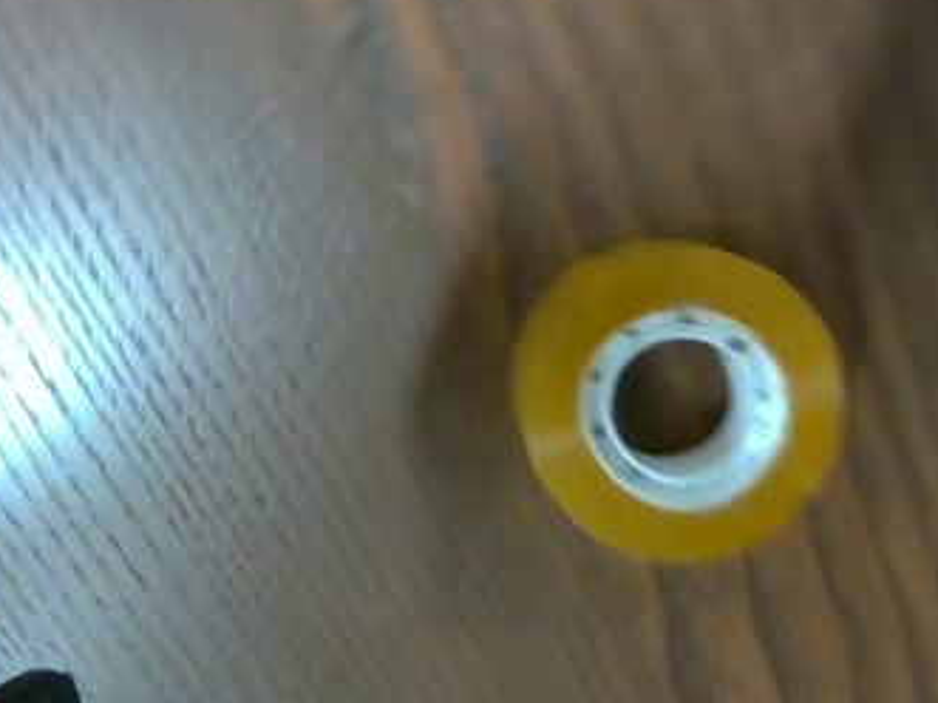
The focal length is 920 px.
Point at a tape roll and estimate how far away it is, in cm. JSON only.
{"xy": [678, 508], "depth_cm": 16.0}
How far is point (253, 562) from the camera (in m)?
0.170
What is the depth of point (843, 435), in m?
0.176
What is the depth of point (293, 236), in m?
0.156
